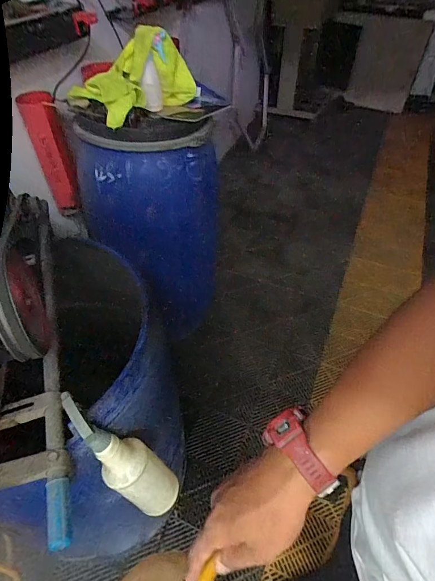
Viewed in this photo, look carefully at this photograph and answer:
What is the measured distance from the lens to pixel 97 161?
3.427 feet

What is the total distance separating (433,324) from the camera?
308 mm

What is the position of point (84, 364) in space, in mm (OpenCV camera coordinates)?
(-312, 174, 831)

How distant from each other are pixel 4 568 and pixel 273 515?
3.265ft

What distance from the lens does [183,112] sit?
1082 mm

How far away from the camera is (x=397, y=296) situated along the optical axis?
200.0cm

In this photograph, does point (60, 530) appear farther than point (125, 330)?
No

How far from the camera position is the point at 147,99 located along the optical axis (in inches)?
40.45

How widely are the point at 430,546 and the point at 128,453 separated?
44.8cm

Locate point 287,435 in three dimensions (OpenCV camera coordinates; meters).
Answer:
(0.065, 0.135, 0.332)

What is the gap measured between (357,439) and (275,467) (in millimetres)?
78

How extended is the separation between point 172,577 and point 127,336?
52.1cm

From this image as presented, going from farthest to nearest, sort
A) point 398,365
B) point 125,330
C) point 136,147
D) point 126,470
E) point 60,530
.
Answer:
point 136,147 → point 125,330 → point 126,470 → point 60,530 → point 398,365

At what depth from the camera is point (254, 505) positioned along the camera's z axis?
0.318 metres

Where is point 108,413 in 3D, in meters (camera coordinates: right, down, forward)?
(-0.185, 0.209, 0.599)

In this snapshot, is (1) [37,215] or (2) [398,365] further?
(1) [37,215]

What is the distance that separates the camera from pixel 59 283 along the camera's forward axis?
0.839m

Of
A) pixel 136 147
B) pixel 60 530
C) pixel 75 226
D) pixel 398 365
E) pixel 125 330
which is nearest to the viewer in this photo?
pixel 398 365

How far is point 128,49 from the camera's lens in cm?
97.4

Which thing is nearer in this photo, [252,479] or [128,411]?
[252,479]

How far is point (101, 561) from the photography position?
1100mm

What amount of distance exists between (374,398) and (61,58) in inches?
54.26

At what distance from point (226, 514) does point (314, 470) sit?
3.63 inches
